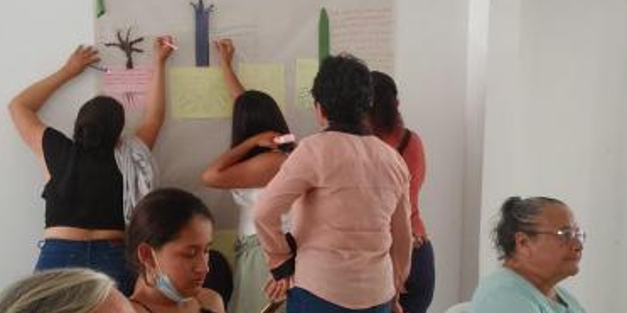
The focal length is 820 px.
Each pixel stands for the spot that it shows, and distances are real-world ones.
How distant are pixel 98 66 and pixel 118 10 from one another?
211 mm

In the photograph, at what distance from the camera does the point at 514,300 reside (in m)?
1.98

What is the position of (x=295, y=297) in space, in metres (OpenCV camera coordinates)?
(-0.06, 0.45, 2.59)

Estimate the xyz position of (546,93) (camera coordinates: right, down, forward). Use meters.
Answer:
(1.04, -0.28, 3.72)

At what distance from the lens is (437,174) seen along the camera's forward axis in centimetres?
356

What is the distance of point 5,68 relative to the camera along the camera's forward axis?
274 cm

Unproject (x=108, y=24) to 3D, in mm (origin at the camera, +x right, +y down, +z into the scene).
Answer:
(-718, -463, 2884)

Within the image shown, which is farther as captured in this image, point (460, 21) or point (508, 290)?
point (460, 21)

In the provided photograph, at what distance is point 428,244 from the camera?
125 inches

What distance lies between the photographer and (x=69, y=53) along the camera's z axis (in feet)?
9.27

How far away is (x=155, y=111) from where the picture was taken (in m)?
2.94

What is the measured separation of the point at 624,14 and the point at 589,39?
240 mm

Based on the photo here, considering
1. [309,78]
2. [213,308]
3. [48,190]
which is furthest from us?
[309,78]

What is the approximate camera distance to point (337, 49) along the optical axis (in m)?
3.33

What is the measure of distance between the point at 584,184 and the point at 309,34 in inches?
61.3

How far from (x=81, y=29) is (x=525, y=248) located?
1666 millimetres

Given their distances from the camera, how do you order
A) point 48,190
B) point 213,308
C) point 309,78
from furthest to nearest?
point 309,78 > point 48,190 > point 213,308

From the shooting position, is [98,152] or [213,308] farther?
[98,152]

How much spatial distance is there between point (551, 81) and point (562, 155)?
347mm

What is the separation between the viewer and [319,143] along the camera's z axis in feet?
8.07

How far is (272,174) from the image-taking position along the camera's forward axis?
291 centimetres

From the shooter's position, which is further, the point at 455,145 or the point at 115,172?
the point at 455,145

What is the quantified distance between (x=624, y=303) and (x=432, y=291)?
1281 millimetres
